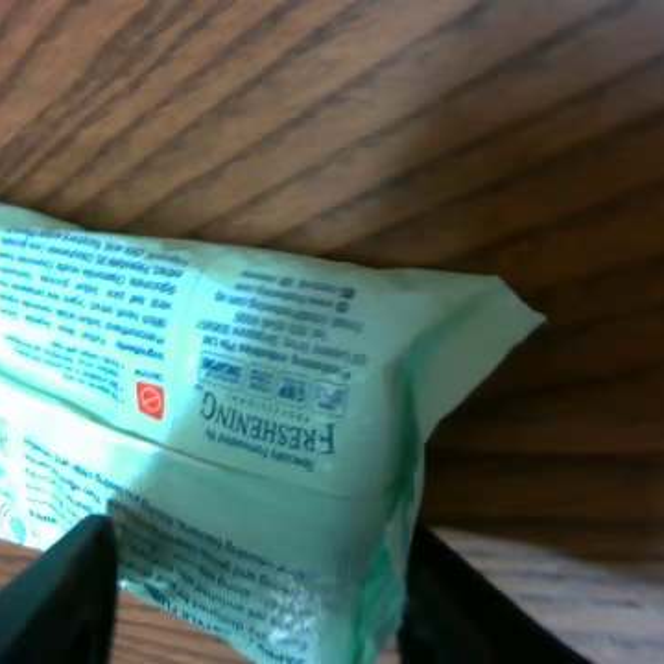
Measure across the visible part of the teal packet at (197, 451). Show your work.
True size ≈ 6.2 cm
Edges: (172, 613), (229, 247)
Apparent size = √((229 − 172)² + (613 − 247)²) = 370 px
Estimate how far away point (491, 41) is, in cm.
7.8
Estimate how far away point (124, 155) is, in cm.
11.3
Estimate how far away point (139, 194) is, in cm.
11.4
